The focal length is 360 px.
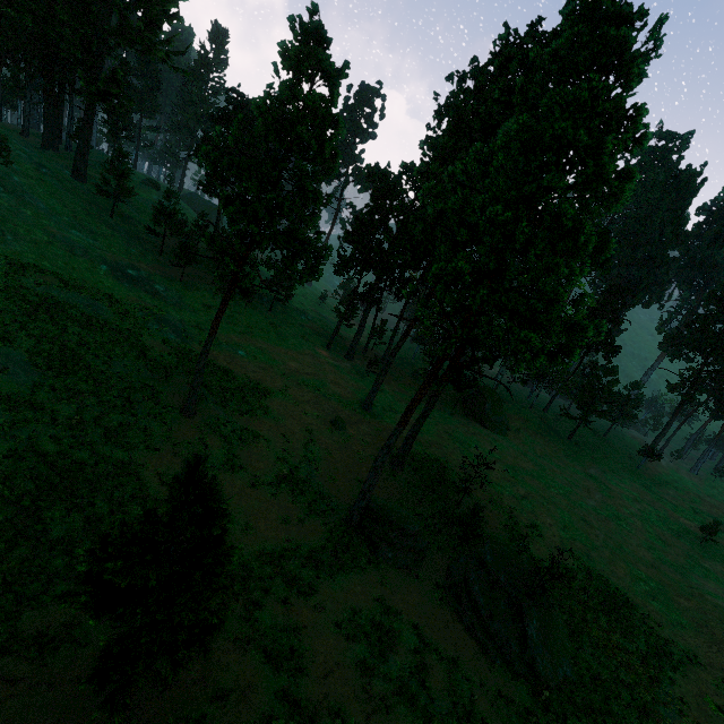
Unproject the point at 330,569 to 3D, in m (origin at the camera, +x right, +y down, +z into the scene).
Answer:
(-1.72, 11.48, 20.02)

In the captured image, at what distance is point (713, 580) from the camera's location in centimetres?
3653

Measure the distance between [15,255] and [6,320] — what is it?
9957mm

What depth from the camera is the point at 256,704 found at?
504 inches

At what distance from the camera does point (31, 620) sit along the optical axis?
12.7 m

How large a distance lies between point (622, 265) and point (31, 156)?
9748 cm

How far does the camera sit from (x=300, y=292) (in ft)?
247

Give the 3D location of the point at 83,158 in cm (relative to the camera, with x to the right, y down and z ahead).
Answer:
(-3926, -2859, 5097)

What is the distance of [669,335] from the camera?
6147 cm

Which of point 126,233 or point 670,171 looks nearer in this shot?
point 126,233

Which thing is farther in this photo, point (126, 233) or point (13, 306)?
point (126, 233)

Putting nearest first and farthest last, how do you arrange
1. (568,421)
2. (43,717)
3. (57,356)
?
1. (43,717)
2. (57,356)
3. (568,421)

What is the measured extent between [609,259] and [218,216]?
180 feet

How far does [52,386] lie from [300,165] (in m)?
18.7

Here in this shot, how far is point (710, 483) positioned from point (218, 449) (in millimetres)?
88124

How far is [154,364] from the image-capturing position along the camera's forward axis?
27.9 metres

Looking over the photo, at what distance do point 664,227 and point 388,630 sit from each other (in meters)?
82.0

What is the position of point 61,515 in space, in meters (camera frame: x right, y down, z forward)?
(-13.01, 6.64, 15.68)

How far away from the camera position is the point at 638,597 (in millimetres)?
29406

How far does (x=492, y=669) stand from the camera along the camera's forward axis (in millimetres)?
18906

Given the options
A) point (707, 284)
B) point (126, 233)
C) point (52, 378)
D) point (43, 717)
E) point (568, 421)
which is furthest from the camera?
point (707, 284)

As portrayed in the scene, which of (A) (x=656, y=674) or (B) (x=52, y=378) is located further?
(A) (x=656, y=674)

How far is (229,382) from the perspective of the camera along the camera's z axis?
32094mm
